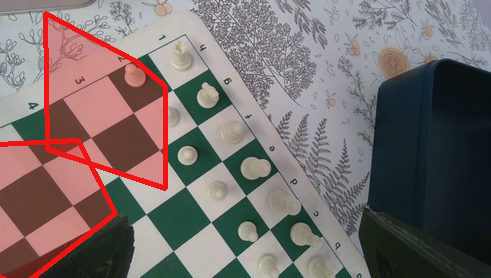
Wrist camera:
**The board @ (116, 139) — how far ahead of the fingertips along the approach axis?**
104 millimetres

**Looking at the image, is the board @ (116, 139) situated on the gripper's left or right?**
left

